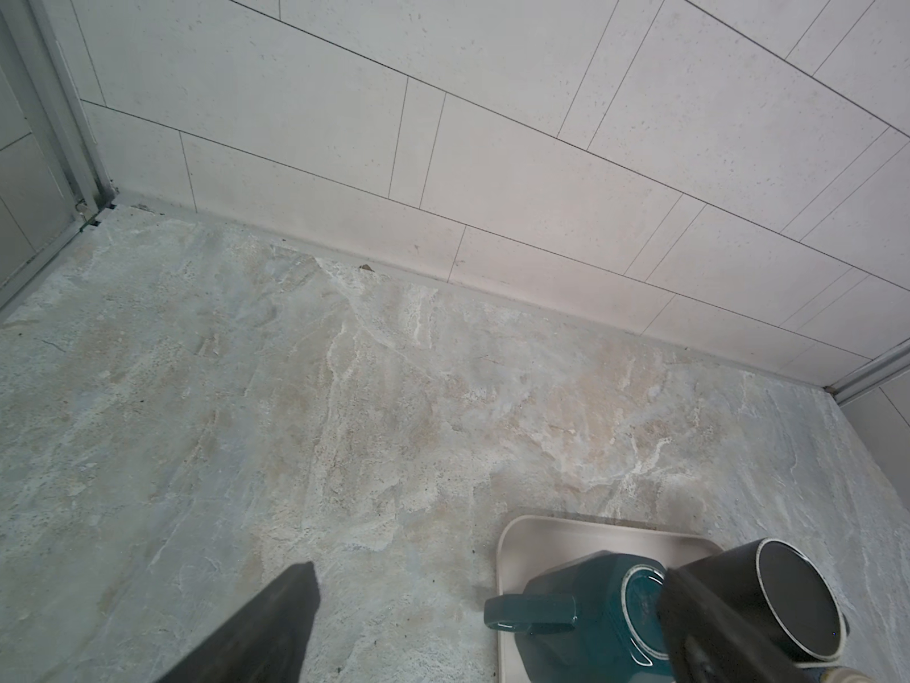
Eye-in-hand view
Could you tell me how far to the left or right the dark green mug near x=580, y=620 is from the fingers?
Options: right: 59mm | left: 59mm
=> right: 59mm
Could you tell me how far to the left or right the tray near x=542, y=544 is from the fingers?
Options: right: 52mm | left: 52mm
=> right: 52mm
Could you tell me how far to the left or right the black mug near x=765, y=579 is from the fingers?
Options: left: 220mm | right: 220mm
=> right: 220mm
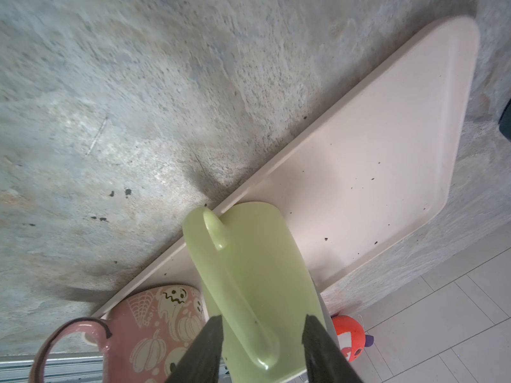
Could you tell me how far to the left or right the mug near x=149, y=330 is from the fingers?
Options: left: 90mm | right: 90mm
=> left: 90mm
